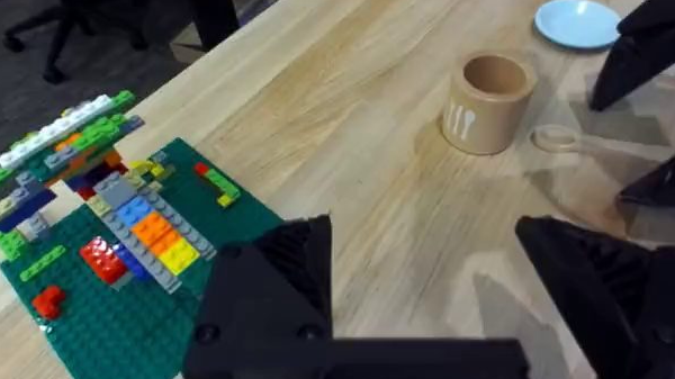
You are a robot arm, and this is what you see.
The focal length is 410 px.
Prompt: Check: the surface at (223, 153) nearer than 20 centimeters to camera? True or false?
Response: false

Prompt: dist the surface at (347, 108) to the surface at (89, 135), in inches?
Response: That's roughly 8.3 inches.

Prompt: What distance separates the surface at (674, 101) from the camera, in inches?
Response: That's 13.8 inches.

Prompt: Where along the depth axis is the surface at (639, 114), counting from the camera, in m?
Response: It's 0.345 meters away.

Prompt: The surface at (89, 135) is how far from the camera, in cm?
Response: I'd estimate 22.4 centimeters.

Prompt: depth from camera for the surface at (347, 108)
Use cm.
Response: Looks like 37.0 centimeters.

